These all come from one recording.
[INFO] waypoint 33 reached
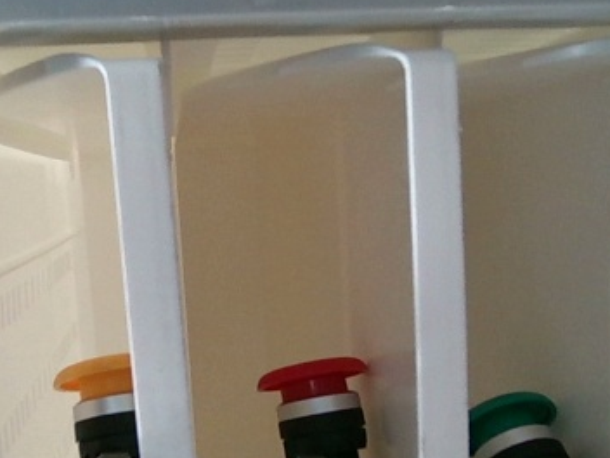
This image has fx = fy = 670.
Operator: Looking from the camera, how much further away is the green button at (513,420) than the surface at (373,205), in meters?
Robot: The gap is 0.039 m.
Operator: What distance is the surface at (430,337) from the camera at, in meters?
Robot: That's 0.160 m.
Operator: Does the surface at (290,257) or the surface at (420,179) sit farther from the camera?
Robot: The surface at (290,257) is farther.
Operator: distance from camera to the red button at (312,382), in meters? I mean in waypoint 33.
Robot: I'd say 0.224 m.
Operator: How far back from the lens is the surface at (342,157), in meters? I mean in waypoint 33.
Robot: The camera is 0.222 m from the surface at (342,157).
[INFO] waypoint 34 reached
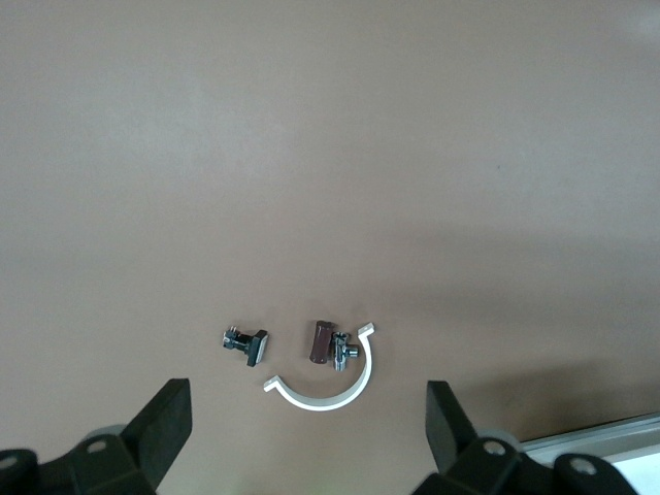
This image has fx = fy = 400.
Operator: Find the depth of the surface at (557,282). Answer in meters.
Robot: It's roughly 0.624 m from the lens.
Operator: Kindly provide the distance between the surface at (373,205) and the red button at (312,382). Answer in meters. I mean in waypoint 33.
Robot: ~0.069 m
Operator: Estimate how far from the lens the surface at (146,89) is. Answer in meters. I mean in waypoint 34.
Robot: Looks like 0.569 m.
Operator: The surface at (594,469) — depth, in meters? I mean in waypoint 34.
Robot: 0.094 m or so.
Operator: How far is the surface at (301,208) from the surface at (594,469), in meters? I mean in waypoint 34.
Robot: Looks like 0.532 m.
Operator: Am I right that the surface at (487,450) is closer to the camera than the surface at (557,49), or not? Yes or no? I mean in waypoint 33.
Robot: No
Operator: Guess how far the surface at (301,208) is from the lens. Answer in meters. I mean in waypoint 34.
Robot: I'd estimate 0.601 m.
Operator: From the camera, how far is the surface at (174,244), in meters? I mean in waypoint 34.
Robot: The camera is 0.610 m from the surface at (174,244).
